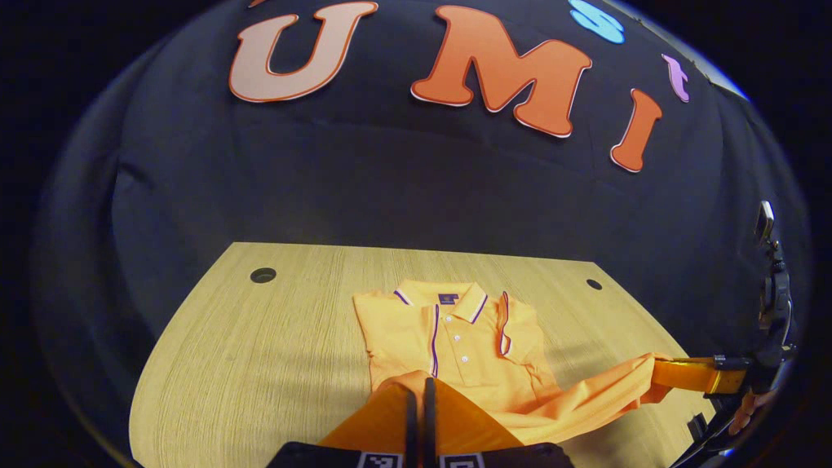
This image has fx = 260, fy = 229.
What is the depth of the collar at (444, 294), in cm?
48.1
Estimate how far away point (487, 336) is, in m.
0.40
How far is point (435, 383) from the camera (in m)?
0.13
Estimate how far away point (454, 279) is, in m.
0.53
